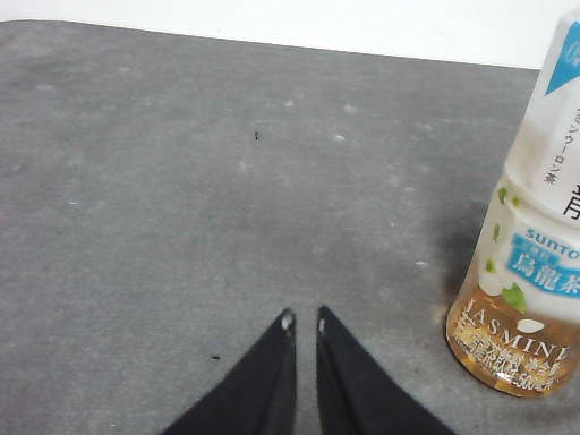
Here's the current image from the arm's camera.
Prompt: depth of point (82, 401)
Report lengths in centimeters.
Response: approximately 23.9cm

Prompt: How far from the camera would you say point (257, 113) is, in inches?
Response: approximately 19.8in

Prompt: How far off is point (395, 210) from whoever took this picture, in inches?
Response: approximately 15.3in

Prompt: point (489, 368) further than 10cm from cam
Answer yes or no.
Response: yes

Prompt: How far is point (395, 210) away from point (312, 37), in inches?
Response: approximately 14.9in

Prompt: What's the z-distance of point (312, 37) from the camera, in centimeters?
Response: approximately 68.1cm

